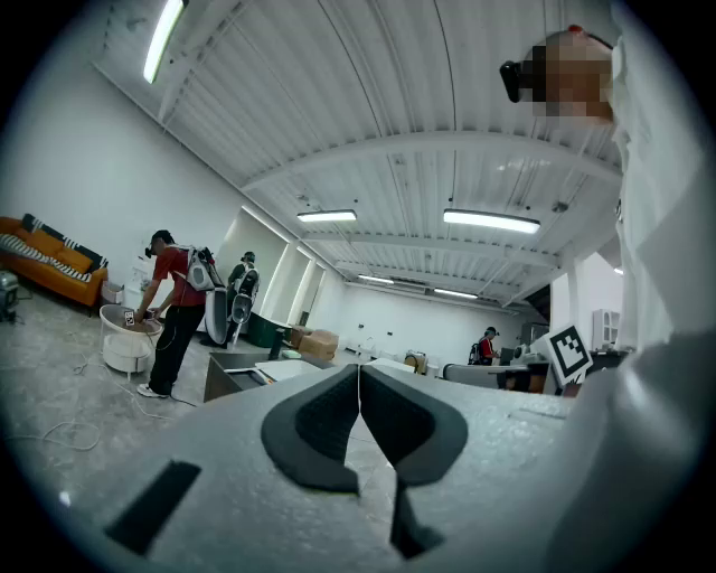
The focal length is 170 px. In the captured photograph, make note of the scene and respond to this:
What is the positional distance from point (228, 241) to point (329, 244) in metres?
2.469

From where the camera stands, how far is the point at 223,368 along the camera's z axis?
1.869 feet

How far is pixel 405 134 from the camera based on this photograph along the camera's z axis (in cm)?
135.4

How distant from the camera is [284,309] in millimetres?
4703

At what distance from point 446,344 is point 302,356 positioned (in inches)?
186.49

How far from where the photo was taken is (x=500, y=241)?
7.816ft

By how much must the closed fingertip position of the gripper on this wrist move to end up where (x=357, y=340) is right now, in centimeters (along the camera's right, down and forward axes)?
(-6.3, 192.0, 533.3)

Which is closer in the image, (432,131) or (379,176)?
(432,131)

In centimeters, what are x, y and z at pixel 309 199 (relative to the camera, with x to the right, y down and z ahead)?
(-79.2, -130.4, 249.2)

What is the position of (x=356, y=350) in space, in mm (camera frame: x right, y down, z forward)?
(-93, 2335, 5445)

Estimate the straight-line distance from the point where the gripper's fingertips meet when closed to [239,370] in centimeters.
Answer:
81.1

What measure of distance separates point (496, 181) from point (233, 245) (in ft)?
14.732

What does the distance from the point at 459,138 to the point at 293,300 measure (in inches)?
203.61

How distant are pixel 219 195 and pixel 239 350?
115.17 inches

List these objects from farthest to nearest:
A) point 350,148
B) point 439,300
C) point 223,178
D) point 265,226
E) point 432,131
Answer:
point 439,300, point 265,226, point 223,178, point 350,148, point 432,131

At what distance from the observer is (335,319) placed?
222.09 inches

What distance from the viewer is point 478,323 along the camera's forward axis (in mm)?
4364

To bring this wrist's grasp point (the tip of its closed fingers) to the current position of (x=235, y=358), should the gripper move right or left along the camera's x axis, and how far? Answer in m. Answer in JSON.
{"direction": "left", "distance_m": 0.647}

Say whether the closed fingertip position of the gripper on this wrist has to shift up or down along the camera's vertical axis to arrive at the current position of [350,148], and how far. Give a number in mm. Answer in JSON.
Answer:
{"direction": "up", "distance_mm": 1529}

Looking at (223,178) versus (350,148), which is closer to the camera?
(350,148)

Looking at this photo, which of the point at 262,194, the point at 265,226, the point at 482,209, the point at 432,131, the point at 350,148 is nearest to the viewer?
the point at 432,131

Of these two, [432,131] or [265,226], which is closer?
[432,131]

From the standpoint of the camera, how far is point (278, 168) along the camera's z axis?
2.181 metres

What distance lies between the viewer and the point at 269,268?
3970 mm

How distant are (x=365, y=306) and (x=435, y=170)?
4550 millimetres

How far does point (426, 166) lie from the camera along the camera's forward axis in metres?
1.672

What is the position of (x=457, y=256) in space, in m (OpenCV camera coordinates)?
(2.096, -0.528, 3.319)
